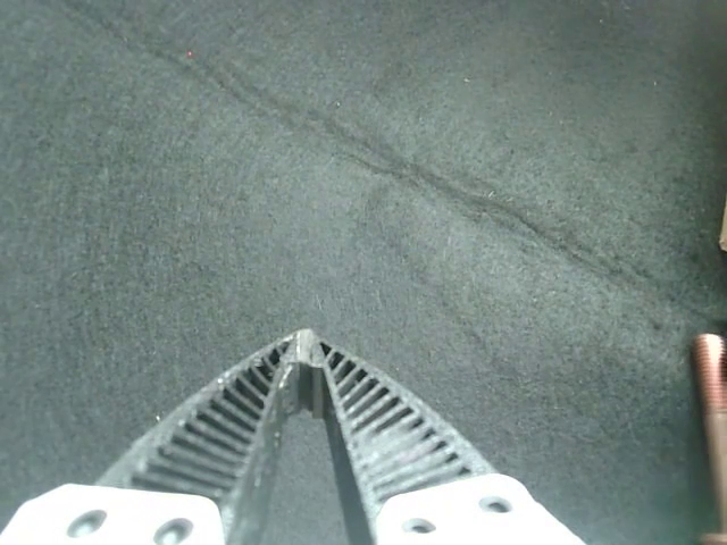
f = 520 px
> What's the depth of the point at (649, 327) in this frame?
I'd estimate 209 millimeters.
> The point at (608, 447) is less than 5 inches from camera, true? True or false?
false
